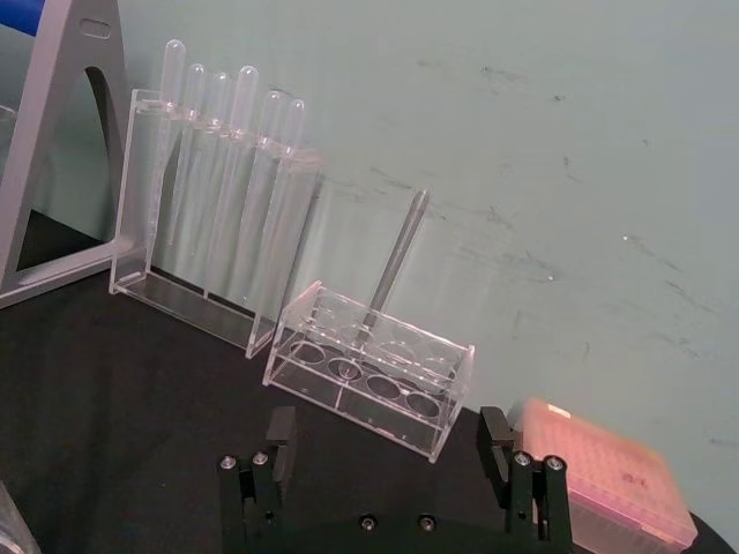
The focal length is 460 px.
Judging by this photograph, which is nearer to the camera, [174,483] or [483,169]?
[174,483]

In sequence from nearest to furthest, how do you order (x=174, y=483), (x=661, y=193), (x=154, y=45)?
1. (x=174, y=483)
2. (x=661, y=193)
3. (x=154, y=45)

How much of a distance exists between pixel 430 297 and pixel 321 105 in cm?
19.7

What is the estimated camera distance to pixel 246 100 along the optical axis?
0.35 meters

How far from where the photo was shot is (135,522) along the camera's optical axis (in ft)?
0.82

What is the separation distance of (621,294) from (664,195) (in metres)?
0.08

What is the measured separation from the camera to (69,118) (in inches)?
19.00

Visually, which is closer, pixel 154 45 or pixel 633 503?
pixel 633 503

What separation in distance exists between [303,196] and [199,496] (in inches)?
9.33

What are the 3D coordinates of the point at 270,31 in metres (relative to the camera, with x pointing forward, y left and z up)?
(0.390, 0.083, 0.212)

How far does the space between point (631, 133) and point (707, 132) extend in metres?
0.05

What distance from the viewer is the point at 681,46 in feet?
1.02

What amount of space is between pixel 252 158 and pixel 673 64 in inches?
13.31

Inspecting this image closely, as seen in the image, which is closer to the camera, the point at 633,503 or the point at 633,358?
the point at 633,503

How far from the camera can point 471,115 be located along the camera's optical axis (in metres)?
0.36

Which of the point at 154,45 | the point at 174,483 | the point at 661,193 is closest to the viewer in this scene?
the point at 174,483

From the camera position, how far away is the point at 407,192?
398 millimetres

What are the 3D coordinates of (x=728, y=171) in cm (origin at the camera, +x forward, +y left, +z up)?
(32.4, -26.0, 7.6)

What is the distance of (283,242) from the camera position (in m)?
0.42

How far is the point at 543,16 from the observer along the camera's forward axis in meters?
0.33

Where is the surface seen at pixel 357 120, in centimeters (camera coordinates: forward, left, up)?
(39.1, 0.8, 13.5)

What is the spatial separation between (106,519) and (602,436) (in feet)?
1.19

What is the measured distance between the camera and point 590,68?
1.082 feet
